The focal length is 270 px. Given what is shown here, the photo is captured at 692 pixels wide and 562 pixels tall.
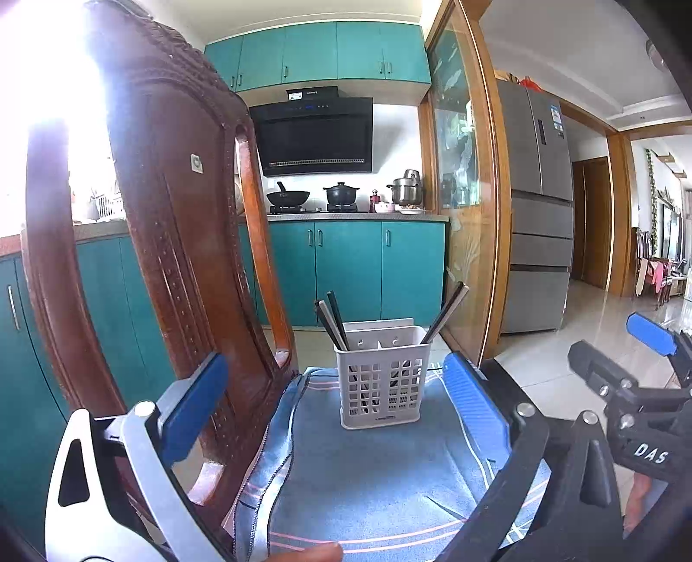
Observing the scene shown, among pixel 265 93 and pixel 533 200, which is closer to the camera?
pixel 533 200

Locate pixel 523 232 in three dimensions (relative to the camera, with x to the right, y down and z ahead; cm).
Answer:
(123.1, -30.0, 140.5)

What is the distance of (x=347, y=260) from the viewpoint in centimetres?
168.7

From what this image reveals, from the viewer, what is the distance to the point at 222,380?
10.3 centimetres

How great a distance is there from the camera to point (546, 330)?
5.059 feet

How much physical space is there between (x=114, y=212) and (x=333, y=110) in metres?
1.521

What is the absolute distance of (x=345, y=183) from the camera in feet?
6.618

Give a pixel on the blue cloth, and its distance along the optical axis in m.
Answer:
(368, 480), 0.285 m

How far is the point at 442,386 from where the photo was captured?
469 millimetres

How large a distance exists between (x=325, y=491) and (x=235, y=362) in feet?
0.689

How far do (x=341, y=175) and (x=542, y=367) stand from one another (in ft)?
6.436

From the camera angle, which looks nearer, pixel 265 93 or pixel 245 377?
pixel 245 377

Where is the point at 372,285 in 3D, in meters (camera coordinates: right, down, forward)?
(0.245, 0.044, 1.711)

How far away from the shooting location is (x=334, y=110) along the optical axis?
5.287 ft

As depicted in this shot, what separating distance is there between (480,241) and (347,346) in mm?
1110

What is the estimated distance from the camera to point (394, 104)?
74.01 inches

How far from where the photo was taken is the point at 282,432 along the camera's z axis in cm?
37.4
